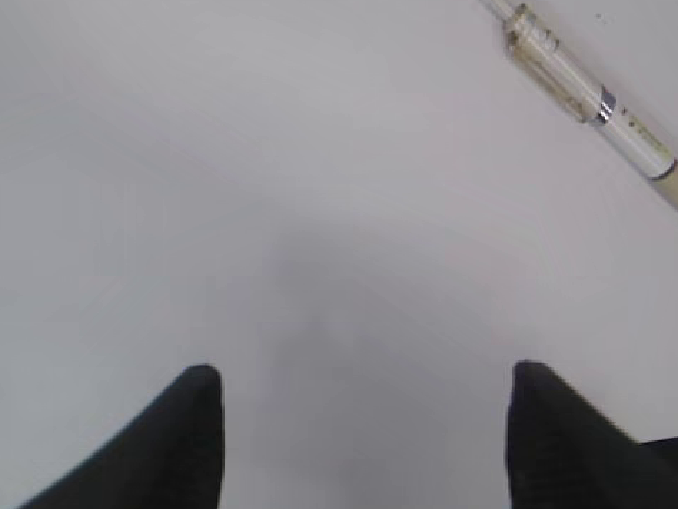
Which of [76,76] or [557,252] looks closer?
[76,76]

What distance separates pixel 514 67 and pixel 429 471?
166mm

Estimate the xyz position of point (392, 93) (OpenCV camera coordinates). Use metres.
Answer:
(0.020, -0.060, 0.259)

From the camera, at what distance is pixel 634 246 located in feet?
0.934

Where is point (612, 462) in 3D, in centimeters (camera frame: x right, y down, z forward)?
(3.3, 2.5, 8.6)

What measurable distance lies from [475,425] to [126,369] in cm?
14.1

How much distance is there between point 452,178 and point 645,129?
7.5 centimetres

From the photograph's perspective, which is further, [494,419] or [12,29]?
[494,419]

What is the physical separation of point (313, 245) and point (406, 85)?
70 millimetres

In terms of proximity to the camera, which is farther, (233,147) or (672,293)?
(672,293)

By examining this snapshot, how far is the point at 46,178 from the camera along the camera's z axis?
0.824ft

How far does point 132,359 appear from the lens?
26.9 cm

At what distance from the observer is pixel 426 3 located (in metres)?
0.254

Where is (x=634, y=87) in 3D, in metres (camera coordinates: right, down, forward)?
(0.115, -0.065, 0.270)

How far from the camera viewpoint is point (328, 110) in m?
0.258

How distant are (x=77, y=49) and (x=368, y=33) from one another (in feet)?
0.332

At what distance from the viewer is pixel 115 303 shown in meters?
0.264

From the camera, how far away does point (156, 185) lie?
25.6 centimetres

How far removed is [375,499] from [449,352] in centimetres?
6.9

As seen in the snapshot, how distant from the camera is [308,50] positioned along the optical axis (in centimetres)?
25.2

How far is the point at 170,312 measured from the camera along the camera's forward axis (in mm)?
267
